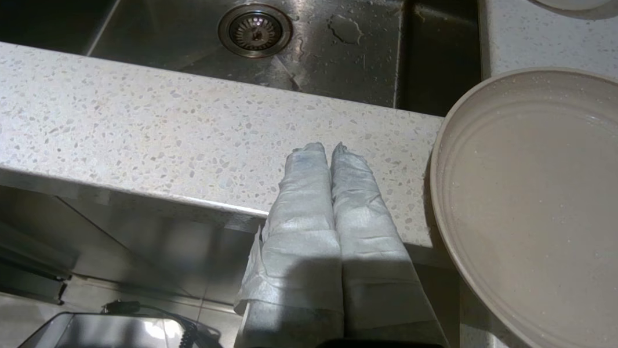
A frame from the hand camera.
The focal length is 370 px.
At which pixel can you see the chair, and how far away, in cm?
This photo doesn't show any chair.

depth from camera for the point at (201, 158)
Measure in cm. Tell me briefly.
Maybe 25.5 centimeters.

Please estimate how far the point at (560, 164) lies from the counter located at (149, 123). Measure in cm. Tell me briefly.
roughly 29.5 centimeters

